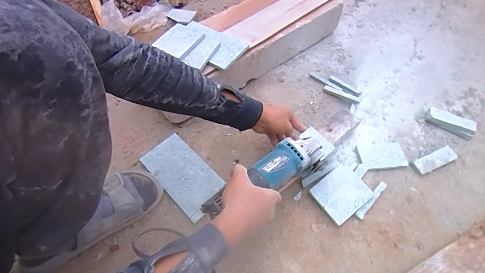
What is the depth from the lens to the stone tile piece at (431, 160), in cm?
55.9
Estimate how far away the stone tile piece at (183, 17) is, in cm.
89.8
